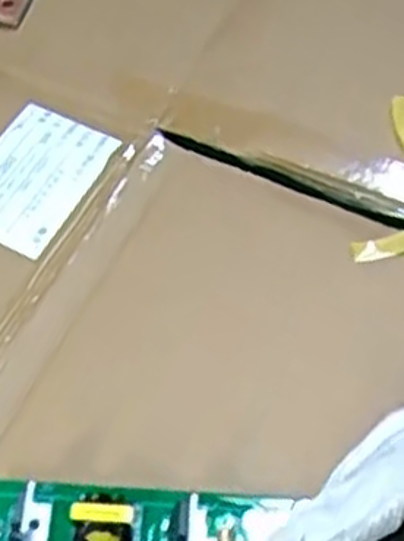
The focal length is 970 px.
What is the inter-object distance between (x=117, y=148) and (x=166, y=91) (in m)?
0.038

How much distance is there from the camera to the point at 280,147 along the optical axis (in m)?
0.420

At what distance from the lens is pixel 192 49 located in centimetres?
46.6

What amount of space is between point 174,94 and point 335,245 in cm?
10.3

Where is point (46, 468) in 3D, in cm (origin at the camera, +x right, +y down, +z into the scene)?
(-5.6, 6.9, 35.7)

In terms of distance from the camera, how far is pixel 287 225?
0.407 m

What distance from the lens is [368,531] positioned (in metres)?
0.275

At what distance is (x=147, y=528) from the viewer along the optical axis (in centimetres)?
33.5

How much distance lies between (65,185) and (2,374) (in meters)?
0.089

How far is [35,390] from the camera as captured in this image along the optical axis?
368 millimetres

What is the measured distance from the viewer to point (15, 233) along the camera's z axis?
40.2cm

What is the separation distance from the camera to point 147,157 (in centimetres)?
42.3

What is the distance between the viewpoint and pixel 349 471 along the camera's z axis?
0.970 feet

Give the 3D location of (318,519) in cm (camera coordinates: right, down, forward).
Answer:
(3.1, 6.6, 27.7)

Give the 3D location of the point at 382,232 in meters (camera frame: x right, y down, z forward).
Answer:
(0.074, -0.016, 0.403)
